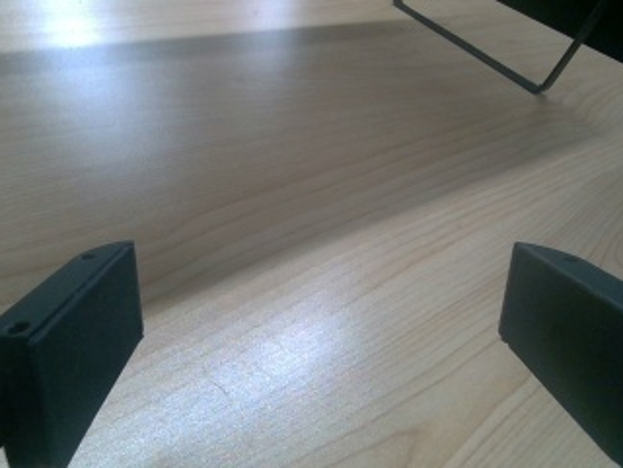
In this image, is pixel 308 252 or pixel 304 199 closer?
pixel 308 252

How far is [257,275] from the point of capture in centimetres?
17.8

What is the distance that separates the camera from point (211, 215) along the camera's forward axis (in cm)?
19.5

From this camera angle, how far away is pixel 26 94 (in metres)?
0.224

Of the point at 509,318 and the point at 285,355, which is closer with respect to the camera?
the point at 509,318

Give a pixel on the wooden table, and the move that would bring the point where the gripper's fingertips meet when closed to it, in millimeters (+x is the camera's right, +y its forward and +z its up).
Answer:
(291, 195), offset (-13, 103, 27)

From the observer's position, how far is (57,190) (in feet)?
0.604

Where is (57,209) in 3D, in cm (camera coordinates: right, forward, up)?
(-11.1, 17.7, 1.1)

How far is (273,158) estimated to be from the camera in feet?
0.768

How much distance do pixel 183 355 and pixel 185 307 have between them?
0.020m

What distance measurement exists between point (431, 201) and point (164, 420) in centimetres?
17.4

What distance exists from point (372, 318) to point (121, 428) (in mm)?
101

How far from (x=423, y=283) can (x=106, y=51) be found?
249mm

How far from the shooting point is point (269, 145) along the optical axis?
0.242 m

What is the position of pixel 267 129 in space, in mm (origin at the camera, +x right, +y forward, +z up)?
(-27, 252, 62)

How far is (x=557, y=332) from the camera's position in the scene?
80mm

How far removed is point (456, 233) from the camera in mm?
225

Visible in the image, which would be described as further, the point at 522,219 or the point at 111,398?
the point at 522,219
